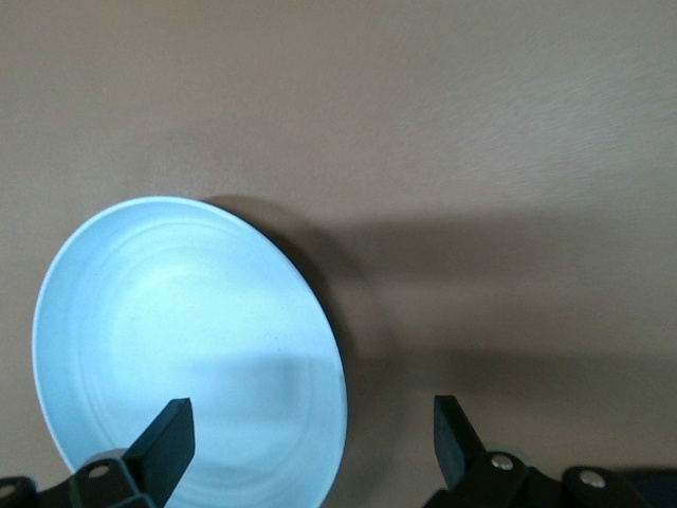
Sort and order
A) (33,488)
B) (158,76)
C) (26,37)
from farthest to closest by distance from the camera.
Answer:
1. (26,37)
2. (158,76)
3. (33,488)

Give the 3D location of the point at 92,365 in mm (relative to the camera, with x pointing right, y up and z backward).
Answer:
(-156, -69, -254)

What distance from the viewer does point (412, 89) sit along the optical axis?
18.2cm

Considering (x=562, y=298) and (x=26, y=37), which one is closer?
(x=562, y=298)

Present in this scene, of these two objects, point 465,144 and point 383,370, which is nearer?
point 465,144

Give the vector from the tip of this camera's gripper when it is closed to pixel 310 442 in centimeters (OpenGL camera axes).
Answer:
(-0.5, -3.7, -4.8)

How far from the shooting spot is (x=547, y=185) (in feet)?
0.55

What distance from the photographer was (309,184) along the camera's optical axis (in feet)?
0.67

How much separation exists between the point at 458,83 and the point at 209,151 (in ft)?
0.43

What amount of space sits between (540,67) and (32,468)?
412 millimetres

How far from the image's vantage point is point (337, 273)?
0.21 m

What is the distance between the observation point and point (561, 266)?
171 mm

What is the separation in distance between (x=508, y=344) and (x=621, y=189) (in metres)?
0.08

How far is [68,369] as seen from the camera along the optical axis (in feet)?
0.83

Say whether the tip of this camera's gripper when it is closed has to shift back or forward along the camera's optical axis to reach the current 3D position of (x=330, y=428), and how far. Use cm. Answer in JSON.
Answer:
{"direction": "forward", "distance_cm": 3.7}

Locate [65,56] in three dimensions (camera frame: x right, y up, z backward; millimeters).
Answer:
(-167, 121, -245)

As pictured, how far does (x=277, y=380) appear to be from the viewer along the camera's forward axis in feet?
0.72

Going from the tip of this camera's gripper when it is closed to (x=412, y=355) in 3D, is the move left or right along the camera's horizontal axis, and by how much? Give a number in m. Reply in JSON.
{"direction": "right", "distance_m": 0.045}

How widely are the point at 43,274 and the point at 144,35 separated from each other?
0.17 m

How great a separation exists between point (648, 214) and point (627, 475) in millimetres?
111

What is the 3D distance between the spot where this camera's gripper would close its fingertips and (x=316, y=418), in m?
0.05

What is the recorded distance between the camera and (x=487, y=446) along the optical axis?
0.19 m

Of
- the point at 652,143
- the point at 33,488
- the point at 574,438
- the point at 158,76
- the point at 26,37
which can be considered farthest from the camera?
the point at 26,37

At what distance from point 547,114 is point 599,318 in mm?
86

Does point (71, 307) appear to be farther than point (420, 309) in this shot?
Yes

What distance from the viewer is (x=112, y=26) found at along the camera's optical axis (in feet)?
0.76

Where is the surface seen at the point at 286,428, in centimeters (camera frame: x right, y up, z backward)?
(-3.0, -9.3, -22.0)
